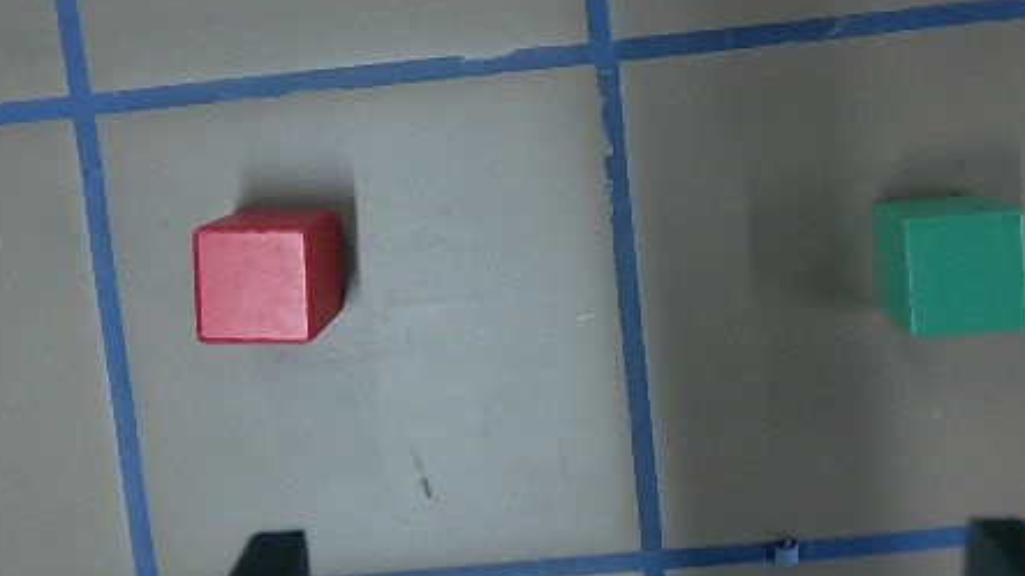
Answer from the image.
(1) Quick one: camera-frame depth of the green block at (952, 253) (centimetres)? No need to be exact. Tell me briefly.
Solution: I'd estimate 43 centimeters.
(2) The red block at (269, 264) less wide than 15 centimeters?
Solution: Yes.
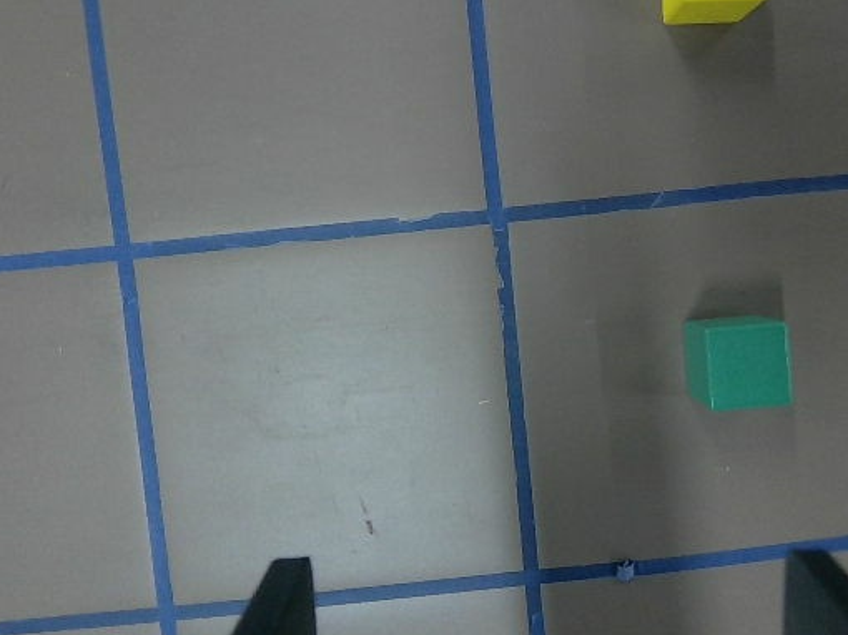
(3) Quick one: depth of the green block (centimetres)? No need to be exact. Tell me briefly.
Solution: I'd estimate 45 centimeters.
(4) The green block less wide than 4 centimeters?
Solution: No.
